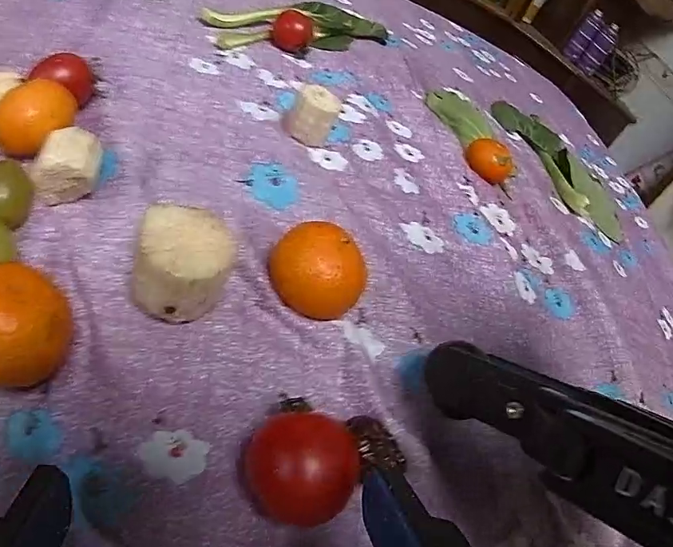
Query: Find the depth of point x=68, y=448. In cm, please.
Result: 11.6 cm
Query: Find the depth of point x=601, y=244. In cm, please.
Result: 39.4 cm
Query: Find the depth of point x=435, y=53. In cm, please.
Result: 51.3 cm
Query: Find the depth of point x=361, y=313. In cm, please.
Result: 19.9 cm
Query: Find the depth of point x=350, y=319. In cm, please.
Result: 19.4 cm
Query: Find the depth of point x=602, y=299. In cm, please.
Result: 29.2 cm
